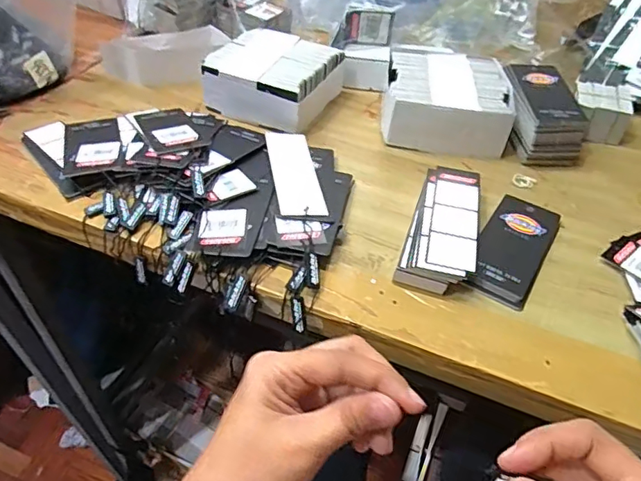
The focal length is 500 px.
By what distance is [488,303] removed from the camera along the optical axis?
0.370m

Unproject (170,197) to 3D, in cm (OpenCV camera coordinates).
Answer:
(-12.3, -3.5, 41.1)

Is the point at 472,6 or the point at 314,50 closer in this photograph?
the point at 314,50

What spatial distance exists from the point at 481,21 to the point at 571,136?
20.6cm

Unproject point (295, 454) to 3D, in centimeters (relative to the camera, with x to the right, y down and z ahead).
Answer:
(-1.0, 8.9, 21.0)

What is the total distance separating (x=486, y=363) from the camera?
1.096 ft

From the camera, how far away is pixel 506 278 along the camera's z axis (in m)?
0.377

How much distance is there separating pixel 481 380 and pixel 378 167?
0.747 ft

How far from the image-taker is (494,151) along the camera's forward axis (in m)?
0.483

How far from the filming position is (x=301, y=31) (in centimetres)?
63.5

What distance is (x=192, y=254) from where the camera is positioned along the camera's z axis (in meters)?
0.380

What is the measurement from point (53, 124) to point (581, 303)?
49.3 cm

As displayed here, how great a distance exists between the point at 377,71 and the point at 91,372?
0.642 metres

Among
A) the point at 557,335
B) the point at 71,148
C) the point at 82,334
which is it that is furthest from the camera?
the point at 82,334

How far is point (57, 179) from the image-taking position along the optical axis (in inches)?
17.29

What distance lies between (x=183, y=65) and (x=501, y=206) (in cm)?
38.6

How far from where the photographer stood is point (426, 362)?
1.123 ft

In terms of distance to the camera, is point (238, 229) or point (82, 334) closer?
point (238, 229)

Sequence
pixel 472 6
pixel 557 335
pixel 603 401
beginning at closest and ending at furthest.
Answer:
pixel 603 401 < pixel 557 335 < pixel 472 6

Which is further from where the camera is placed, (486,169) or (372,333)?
(486,169)

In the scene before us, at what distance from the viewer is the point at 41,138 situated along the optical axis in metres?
0.475

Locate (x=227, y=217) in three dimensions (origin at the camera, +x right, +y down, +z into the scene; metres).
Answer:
(-0.073, -0.018, 0.394)

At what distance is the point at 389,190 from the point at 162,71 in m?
0.302
